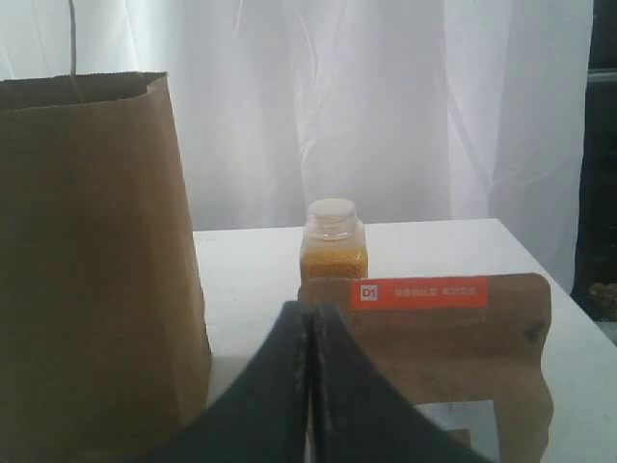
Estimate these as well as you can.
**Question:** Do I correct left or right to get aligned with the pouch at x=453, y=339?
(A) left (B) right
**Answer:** B

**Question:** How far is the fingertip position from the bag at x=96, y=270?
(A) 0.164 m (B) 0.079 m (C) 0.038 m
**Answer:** A

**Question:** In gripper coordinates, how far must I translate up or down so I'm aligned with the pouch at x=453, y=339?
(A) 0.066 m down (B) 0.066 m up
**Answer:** A

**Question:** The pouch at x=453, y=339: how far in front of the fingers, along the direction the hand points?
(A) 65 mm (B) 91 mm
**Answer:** B

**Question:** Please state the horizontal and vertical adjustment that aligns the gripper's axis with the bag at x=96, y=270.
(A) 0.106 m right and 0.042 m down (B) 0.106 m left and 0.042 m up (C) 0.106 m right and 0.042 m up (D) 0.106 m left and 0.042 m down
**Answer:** D

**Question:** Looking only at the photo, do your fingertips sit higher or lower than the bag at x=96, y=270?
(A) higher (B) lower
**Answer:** B

